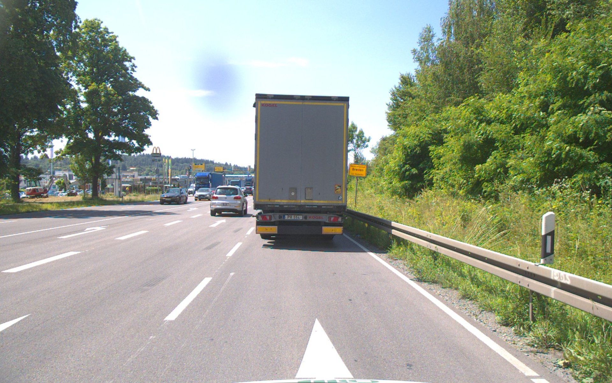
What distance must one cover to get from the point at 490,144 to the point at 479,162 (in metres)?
0.81

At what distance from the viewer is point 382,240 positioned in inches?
576

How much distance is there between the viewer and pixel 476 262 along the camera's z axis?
7.62 m

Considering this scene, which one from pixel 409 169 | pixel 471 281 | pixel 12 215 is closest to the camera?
pixel 471 281

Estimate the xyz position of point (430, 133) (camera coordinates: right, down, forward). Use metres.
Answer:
(6.61, -2.90, 28.38)

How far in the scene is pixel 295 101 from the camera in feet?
45.1

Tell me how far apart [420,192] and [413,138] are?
2.84 metres

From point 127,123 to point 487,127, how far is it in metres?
42.3

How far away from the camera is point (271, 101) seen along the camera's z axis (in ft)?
45.0

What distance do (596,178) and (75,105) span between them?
53.0 metres

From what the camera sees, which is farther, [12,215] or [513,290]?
[12,215]

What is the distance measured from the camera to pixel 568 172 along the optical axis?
14.8 m

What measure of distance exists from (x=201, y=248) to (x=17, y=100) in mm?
21533

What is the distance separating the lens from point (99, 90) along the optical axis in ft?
162

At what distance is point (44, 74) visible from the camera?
1248 inches

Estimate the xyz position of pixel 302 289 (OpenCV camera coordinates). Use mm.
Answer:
(-140, 1514, 8059)

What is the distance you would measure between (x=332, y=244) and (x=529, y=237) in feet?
16.7

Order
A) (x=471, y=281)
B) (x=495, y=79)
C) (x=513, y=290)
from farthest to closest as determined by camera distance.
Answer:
1. (x=495, y=79)
2. (x=471, y=281)
3. (x=513, y=290)

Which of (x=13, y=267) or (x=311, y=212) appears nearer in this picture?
(x=13, y=267)

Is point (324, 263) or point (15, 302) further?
point (324, 263)

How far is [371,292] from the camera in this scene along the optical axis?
25.9 feet

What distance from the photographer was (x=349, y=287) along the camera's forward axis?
848cm

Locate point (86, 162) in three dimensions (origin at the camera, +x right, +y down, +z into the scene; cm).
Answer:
(-2369, -255, 5425)
